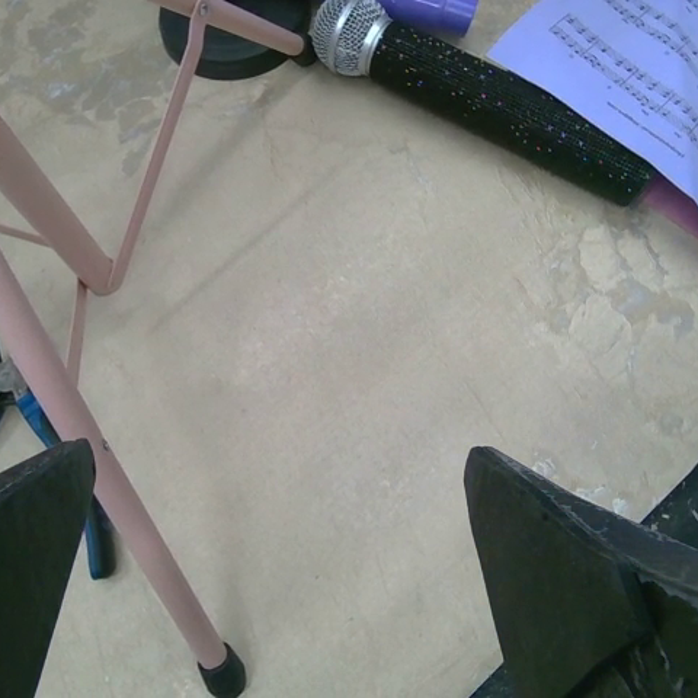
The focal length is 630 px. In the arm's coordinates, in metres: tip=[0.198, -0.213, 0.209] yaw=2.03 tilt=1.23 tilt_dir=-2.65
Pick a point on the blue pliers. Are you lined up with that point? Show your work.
Blue pliers: pixel (7, 391)
Where the gripper would land if it went straight down: (325, 541)
Gap right in the image ≈ -0.179 m
Gap up in the image ≈ 0.080 m
Image right, in the arm's axes = (cos(yaw), sin(yaw)) = (cos(2.03), sin(2.03)) = (-0.443, 0.896)
Image up, in the arm's axes = (-sin(yaw), cos(yaw)) = (-0.896, -0.443)
Move = gap right × image right + gap up × image up = -0.179 × (-0.443, 0.896) + 0.080 × (-0.896, -0.443) = (0.008, -0.196) m
Target = tip + move = (0.198, -0.213) + (0.008, -0.196) = (0.206, -0.409) m
Distance to move = √(0.008² + (-0.196)²) = 0.196 m
Lined up (within 0.02 m)? 0.196 ≥ 0.02, so no
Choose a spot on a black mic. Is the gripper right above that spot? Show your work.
Black mic: pixel (479, 95)
Where the gripper would land if it went straight down: (325, 541)
Gap right in the image ≈ 0.096 m
Gap up in the image ≈ 0.257 m
Image right, in the arm's axes = (cos(yaw), sin(yaw)) = (cos(2.03), sin(2.03)) = (-0.443, 0.896)
Image up, in the arm's axes = (-sin(yaw), cos(yaw)) = (-0.896, -0.443)
Move = gap right × image right + gap up × image up = 0.096 × (-0.443, 0.896) + 0.257 × (-0.896, -0.443) = (-0.273, -0.028) m
Target = tip + move = (0.198, -0.213) + (-0.273, -0.028) = (-0.075, -0.241) m
Distance to move = √((-0.273)² + (-0.028)²) = 0.274 m
Lined up (within 0.02 m)? 0.274 ≥ 0.02, so no
